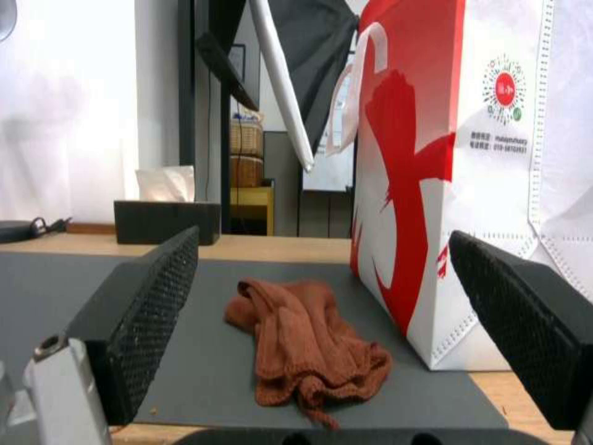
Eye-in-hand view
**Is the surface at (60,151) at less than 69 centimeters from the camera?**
no

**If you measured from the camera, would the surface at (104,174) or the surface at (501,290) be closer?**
the surface at (501,290)

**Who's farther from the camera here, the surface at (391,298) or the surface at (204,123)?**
the surface at (204,123)

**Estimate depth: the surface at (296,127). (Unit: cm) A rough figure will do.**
96 centimeters

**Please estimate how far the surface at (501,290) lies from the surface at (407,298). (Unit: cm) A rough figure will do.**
25 centimeters

